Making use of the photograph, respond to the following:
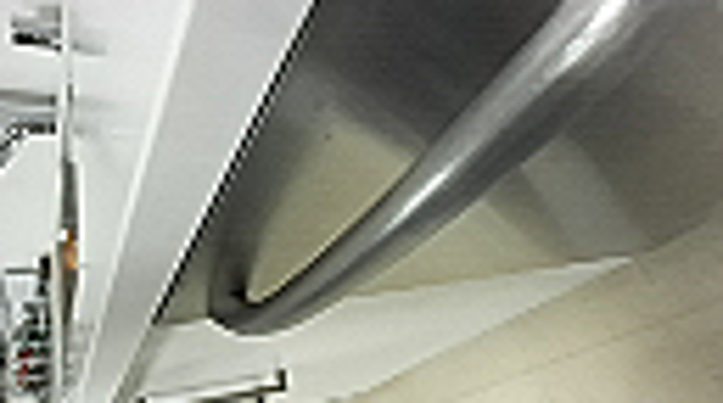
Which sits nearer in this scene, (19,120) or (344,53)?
(344,53)

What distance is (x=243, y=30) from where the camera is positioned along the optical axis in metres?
0.17

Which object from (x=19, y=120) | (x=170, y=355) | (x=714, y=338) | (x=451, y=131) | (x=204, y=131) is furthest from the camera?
(x=19, y=120)

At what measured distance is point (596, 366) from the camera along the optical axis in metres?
0.94

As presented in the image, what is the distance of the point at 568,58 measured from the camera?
0.14 metres

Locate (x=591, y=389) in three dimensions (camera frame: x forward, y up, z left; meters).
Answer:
(0.948, -0.358, -0.437)

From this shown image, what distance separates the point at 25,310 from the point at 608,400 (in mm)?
1648

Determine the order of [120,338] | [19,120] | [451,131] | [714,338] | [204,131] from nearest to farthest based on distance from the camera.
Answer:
1. [451,131]
2. [204,131]
3. [120,338]
4. [714,338]
5. [19,120]

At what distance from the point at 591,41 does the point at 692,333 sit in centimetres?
85.9

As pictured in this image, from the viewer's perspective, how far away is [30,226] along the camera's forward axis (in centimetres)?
134.3

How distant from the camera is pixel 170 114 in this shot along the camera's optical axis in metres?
0.19

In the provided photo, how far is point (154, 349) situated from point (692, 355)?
0.81 m

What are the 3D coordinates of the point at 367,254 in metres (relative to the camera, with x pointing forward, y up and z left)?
(0.211, -0.022, -0.002)

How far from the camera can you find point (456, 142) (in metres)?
0.16

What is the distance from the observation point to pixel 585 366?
96.1 cm

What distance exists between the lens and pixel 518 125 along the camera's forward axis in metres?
0.15

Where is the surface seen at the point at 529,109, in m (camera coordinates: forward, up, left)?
(0.149, 0.027, -0.049)

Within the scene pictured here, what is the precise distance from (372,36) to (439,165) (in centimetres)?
5.4

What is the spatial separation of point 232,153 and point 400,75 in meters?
0.08

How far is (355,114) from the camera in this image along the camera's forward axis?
8.67 inches

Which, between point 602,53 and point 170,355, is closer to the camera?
point 602,53

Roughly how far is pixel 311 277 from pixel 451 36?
0.414ft
